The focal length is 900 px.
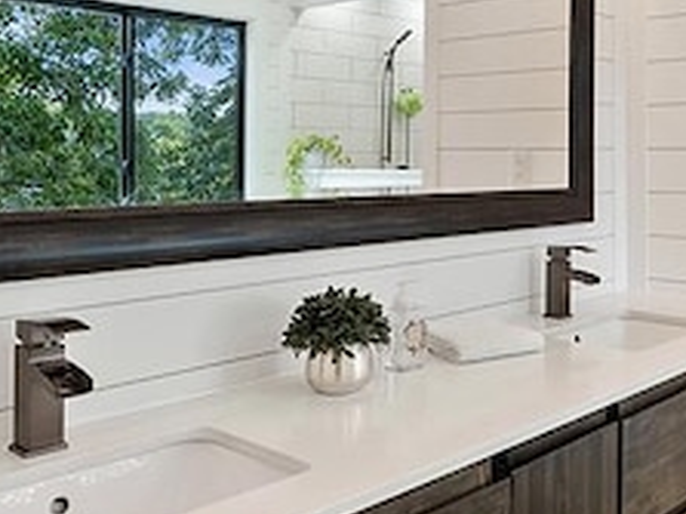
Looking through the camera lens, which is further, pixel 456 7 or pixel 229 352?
pixel 456 7

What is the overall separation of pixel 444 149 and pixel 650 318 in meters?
0.76

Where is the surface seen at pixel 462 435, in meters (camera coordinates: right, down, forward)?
(0.19, 0.27, 1.38)

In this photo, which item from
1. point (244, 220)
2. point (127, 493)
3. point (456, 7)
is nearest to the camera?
point (127, 493)

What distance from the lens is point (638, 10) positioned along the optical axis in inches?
99.4

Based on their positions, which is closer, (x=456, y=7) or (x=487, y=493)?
(x=487, y=493)

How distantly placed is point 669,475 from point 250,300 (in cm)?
89

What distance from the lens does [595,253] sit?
2.49 meters

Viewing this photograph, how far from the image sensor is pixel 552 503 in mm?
1492

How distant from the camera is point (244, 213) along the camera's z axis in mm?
1689

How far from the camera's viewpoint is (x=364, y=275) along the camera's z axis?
6.30 ft

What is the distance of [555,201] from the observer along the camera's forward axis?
2327 mm

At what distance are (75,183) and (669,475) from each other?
122 cm

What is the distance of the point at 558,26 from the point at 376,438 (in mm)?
1399

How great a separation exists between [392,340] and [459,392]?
229 millimetres

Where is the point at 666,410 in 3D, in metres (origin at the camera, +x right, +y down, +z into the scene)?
(0.64, 0.31, 1.74)

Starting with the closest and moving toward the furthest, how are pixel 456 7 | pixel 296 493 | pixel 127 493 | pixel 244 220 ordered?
pixel 296 493 < pixel 127 493 < pixel 244 220 < pixel 456 7

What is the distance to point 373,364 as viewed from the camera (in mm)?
1728

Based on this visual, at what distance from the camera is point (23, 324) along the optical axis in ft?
4.54

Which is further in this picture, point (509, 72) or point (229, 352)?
point (509, 72)

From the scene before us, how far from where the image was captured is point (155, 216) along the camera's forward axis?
5.18ft

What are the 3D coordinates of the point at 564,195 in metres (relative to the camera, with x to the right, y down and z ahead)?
(0.60, -0.16, 2.35)

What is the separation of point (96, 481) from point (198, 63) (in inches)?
28.2
